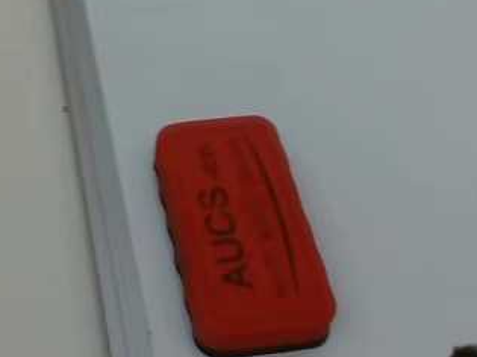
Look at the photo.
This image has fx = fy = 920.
Q: Find the true width of the eraser. Report lengths in mm. Return JSON.
A: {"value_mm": 60}
Q: Work out how long the eraser is. Report lengths in mm. Return JSON.
A: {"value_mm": 112}
